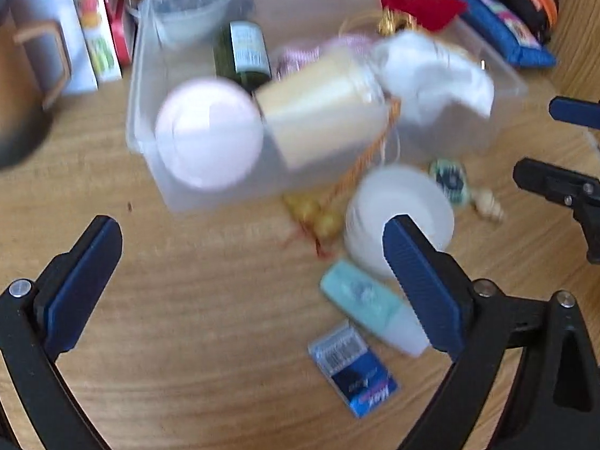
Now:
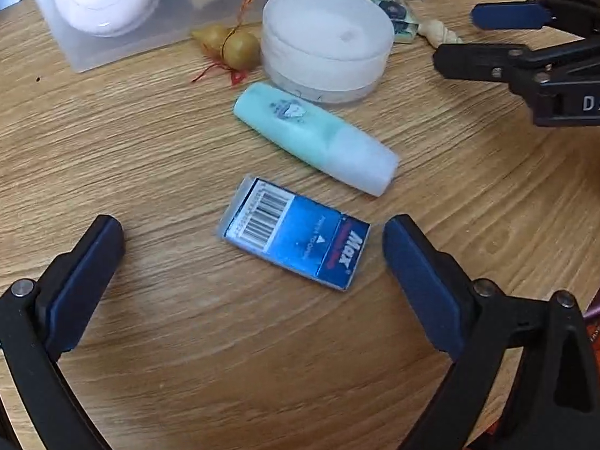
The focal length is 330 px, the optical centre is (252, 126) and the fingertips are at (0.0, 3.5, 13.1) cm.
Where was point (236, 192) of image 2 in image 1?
[314, 347]
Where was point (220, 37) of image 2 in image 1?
[313, 212]
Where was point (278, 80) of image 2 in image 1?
[356, 259]
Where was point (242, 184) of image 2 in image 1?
[319, 341]
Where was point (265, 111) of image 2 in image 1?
[345, 291]
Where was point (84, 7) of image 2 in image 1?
[188, 162]
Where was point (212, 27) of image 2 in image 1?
[305, 198]
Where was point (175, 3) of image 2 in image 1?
[270, 164]
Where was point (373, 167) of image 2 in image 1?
[415, 340]
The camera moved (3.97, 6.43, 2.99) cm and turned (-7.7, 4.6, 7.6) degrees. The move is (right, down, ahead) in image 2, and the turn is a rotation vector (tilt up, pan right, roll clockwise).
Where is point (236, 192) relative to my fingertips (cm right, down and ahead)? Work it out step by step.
Match in image 1: (314, 347)
Lens distortion: too large to triangulate
Estimated depth ~ 12.0 cm
Right of the camera = (x - centre x) * depth / focal length = (236 - 252) * 12.0 / 330 = -0.6 cm
Down from the camera = (y - centre y) * depth / focal length = (192 - 126) * 12.0 / 330 = 2.4 cm
Offset = (right, down, depth) - fingertips = (-0.6, 2.4, 12.0) - (0.0, 3.5, 13.1) = (-0.6, -1.1, -1.1) cm
If I closed now, would that point be between the fingertips? maybe
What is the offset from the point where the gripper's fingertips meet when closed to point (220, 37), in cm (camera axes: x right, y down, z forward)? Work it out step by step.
Match in image 1: (313, 212)
Lens distortion: small
Corrected for the turn = (313, 212) rotated by (7.7, -4.6, -7.6) degrees = (292, 159)
Shift in y = 159 - 37 = 122 px
Pixels from centre = 159 - 126 = 33 px
Depth = (focal length * move down - pixels from centre * move ahead) / shift = (330 * 6.43 - 33 * 2.99) / 122 = (2121.9 - 98.67) / 122 = 2023.23 / 122 = 16.6 cm
Right of the camera ~ -1.7 cm
Down from the camera ~ -4.6 cm
Offset = (right, down, depth) - fingertips = (-1.7, -4.6, 16.6) - (0.0, 3.5, 13.1) = (-1.7, -8.1, 3.5) cm
If I closed now, would that point be between the fingertips? no
